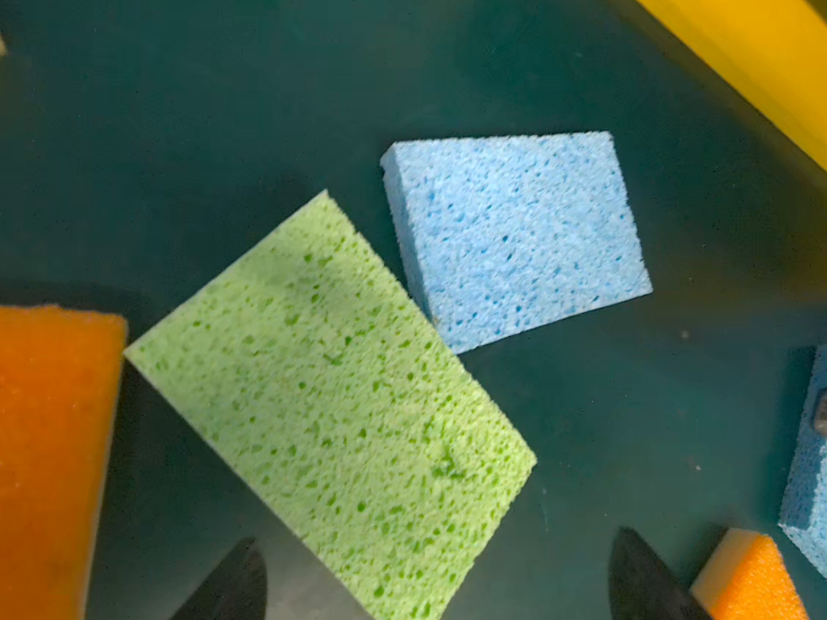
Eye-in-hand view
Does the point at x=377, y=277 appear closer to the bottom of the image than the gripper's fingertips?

no

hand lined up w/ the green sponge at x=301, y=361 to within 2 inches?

yes

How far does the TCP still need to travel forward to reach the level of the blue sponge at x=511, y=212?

4.8 inches

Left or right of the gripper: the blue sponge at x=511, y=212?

right

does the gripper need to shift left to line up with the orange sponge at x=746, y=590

no

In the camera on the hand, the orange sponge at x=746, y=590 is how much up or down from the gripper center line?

down 5.0 inches

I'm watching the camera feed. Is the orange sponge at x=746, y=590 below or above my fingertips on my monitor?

below

